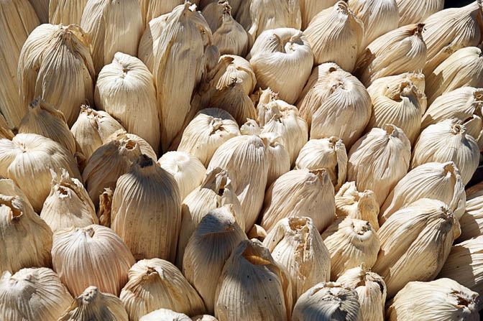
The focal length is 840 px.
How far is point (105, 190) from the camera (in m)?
0.900
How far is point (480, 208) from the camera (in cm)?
102.1
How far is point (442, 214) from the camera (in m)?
0.923
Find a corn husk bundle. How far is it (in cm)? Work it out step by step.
Pixel: (146, 210)
Opposite edges: (141, 155), (154, 257)
Span in pixels = √((154 − 141)² + (257 − 155)²) = 103 px
Actual span ≈ 10.5 cm
Distance = focal length × actual span ÷ span in pixels = 840 × 10.5 ÷ 103 = 85.6 cm
